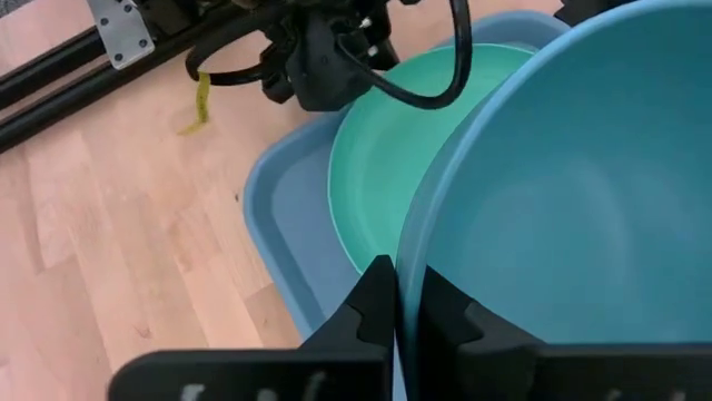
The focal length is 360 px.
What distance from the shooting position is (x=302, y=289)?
300 millimetres

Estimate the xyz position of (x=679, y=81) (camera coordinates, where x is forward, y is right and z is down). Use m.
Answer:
(0.112, 0.101, -0.039)

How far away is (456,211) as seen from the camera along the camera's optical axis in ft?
0.385

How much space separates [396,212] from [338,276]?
0.242ft

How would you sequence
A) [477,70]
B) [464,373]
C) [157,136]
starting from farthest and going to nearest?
1. [157,136]
2. [477,70]
3. [464,373]

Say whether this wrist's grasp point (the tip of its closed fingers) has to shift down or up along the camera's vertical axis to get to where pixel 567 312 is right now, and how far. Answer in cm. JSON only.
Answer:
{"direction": "down", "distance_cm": 2.1}

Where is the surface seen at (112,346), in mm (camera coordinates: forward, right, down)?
(320, -221, 128)

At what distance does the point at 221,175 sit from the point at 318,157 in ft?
0.311

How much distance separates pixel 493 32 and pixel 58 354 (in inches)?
19.48

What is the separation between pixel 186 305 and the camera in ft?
1.051

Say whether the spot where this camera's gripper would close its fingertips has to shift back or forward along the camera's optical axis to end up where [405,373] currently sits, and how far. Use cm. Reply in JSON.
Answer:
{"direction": "back", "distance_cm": 2.9}

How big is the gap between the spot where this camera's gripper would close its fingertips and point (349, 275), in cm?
20.2

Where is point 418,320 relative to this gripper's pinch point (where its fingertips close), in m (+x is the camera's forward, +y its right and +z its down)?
(-0.032, 0.003, 0.006)

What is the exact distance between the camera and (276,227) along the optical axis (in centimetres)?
32.0

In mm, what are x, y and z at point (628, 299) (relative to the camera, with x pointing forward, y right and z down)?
(135, 102, 36)

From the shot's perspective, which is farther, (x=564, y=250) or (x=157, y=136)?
(x=157, y=136)

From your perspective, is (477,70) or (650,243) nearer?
(650,243)

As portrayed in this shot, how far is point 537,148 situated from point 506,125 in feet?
0.059

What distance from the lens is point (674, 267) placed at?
13.2cm

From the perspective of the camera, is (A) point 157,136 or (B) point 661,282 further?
(A) point 157,136

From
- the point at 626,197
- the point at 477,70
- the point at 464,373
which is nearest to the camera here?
the point at 464,373

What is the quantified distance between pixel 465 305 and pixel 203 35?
39.8 centimetres

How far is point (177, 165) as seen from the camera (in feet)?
1.142

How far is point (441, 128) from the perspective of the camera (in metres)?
0.315

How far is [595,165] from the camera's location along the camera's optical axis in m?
0.127

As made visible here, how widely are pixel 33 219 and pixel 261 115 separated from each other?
0.824 feet

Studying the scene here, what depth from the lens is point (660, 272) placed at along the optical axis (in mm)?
133
